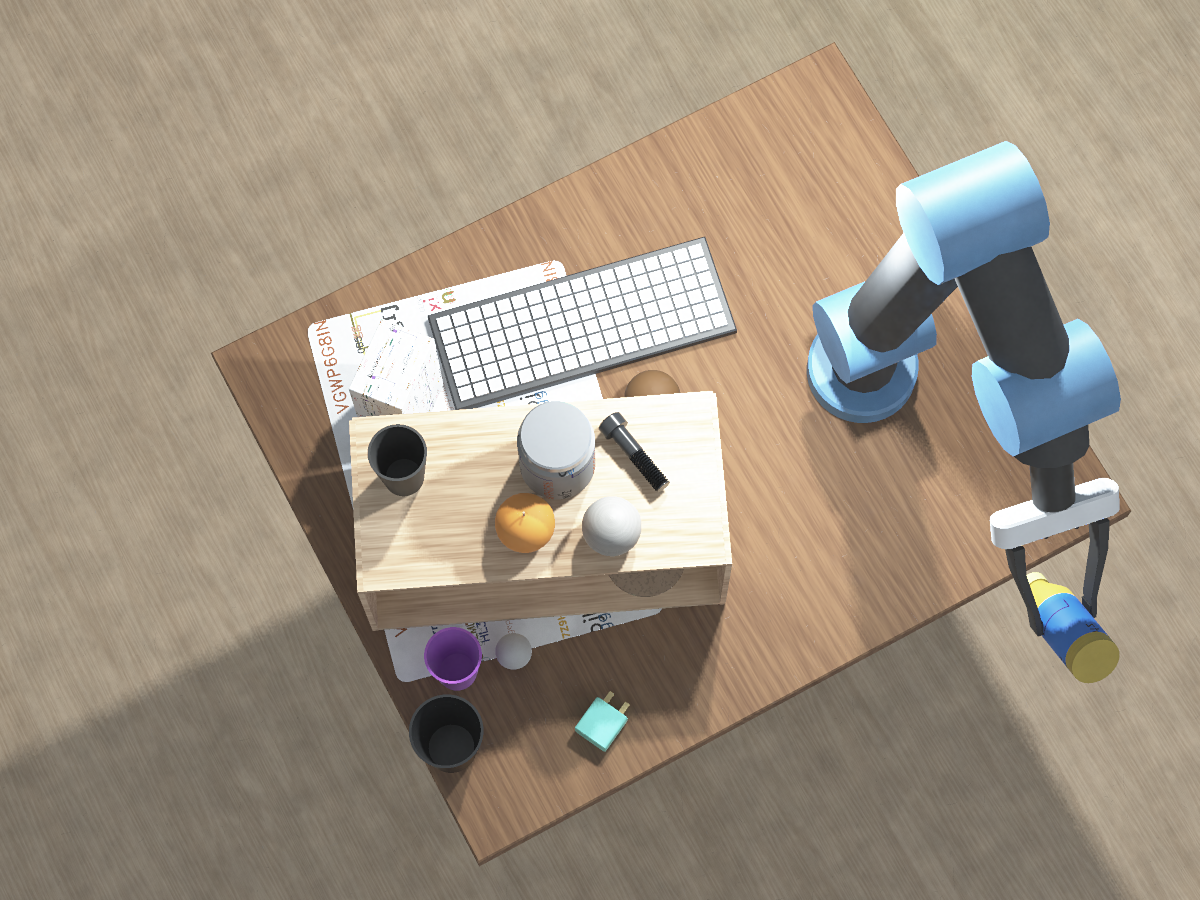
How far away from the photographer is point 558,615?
2.927 meters

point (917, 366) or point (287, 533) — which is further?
point (287, 533)

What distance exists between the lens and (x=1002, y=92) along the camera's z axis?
4.155 m

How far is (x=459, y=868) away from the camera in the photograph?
3765mm

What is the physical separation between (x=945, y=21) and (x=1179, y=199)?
0.497m

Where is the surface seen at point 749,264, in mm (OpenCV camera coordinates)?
(185, -230, 3067)

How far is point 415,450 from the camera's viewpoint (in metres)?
2.761

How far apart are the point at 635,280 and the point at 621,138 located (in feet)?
3.724

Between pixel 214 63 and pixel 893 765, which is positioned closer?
pixel 893 765

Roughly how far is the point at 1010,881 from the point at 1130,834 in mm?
200

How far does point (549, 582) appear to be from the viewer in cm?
293.7

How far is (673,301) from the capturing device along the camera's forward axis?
3037mm

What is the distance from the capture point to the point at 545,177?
161.94 inches

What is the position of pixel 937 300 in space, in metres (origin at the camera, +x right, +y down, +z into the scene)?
(0.349, -0.155, 2.556)

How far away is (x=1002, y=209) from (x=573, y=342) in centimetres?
83.9

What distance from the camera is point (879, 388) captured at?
2975mm
